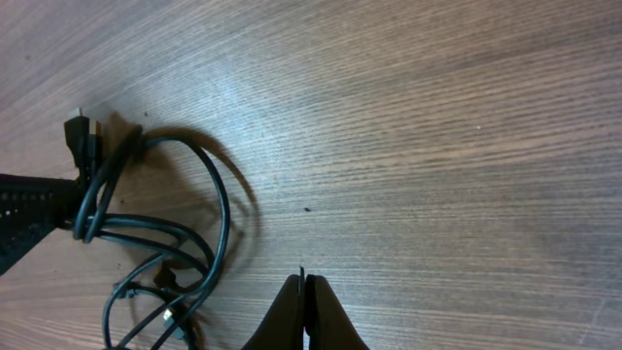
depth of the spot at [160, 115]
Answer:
0.253 m
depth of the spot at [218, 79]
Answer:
0.225 m
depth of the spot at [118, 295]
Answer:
0.304 m
